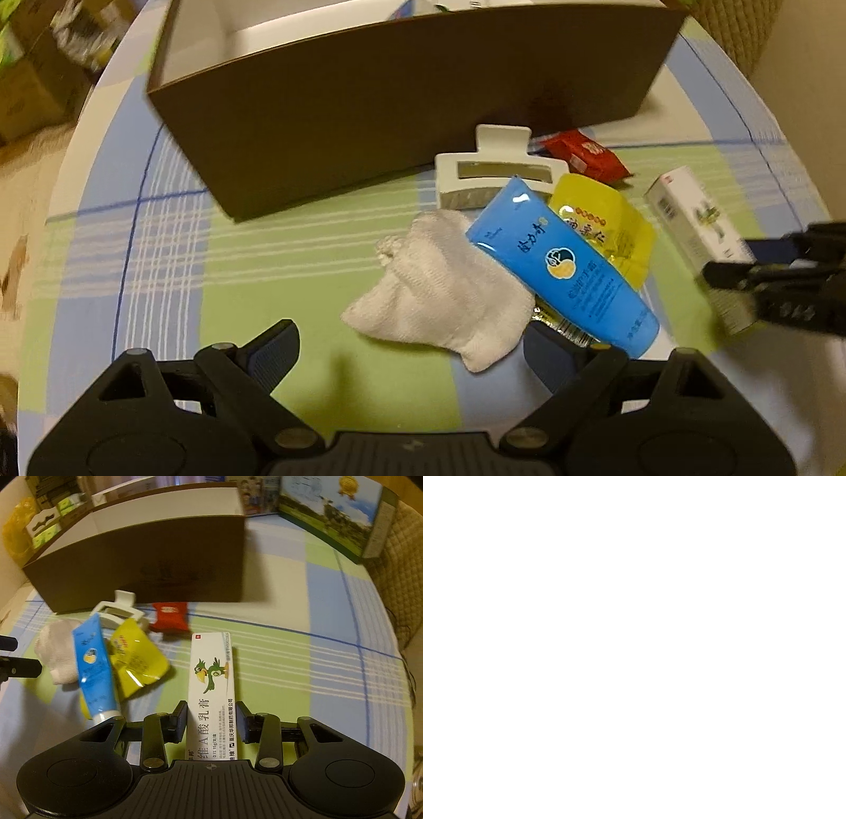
the white ointment carton at pixel (212, 687) to the checked tablecloth at pixel (330, 661) straight line:
15 cm
foreground pick, the white ointment carton at pixel (212, 687) vs the checked tablecloth at pixel (330, 661):
The white ointment carton
the surface at (223, 507) depth (from camera):
32 cm
the surface at (200, 624) depth value:
24 cm
range to the surface at (210, 562):
20 cm
viewer distance to the surface at (198, 495):
30 cm
farther from viewpoint the surface at (162, 592) vs the surface at (279, 656):
The surface at (162, 592)
Euclidean the surface at (223, 507)–the surface at (179, 505):
9 cm
